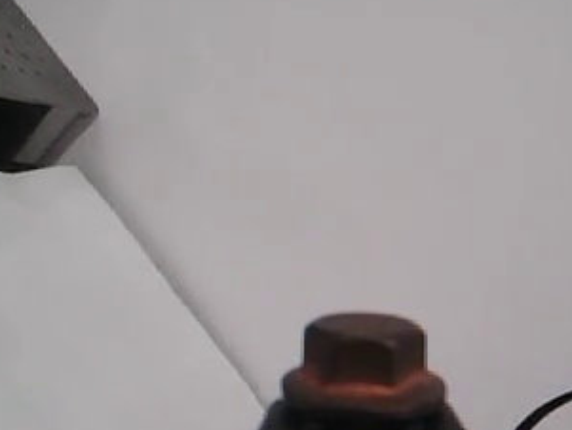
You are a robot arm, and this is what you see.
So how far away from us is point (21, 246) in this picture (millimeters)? 757
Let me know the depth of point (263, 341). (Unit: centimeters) 82.8
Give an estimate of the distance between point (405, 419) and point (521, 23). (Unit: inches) 25.7
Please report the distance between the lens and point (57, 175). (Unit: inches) 34.6
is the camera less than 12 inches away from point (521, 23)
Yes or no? no
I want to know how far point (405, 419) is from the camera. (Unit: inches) 4.1
